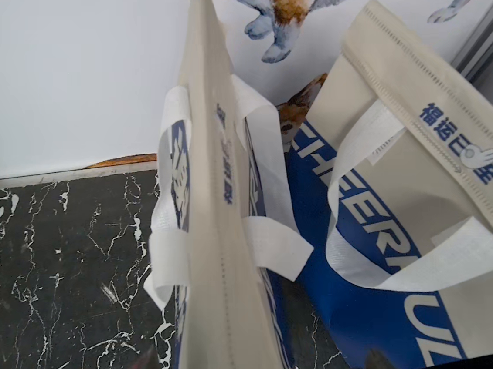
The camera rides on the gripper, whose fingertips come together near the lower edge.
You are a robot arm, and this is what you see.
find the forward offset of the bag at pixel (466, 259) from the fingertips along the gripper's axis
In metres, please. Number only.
0.068

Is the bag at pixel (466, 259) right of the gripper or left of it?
right

